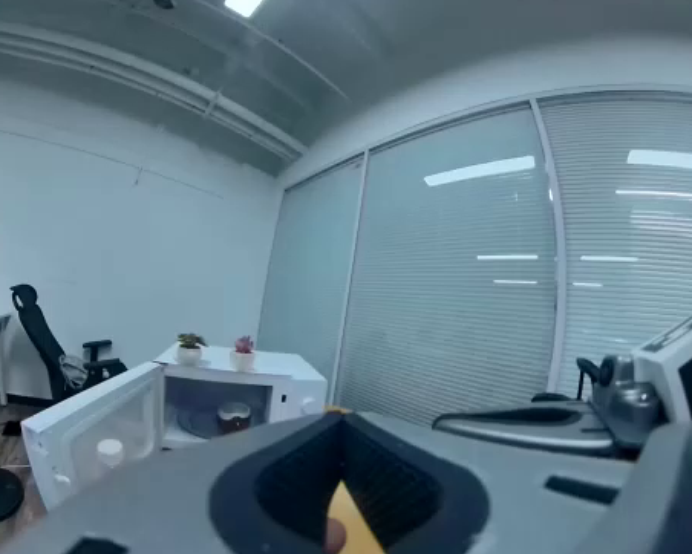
Prompt: The cup at 231,420 vs pixel 218,285: is the first one farther from the camera? Return JSON.
Response: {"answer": false}

Prompt: Work out how far pixel 452,302 is from the camera's viewpoint. Answer in metres. Return JSON.
Response: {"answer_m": 1.005}

Prompt: Which lies at the greater depth: pixel 375,363 or pixel 231,332? Return JSON.
Response: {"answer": "pixel 231,332"}

Prompt: Which one is deeper in the image, pixel 354,439 or pixel 276,133? Return JSON.
Response: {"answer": "pixel 276,133"}

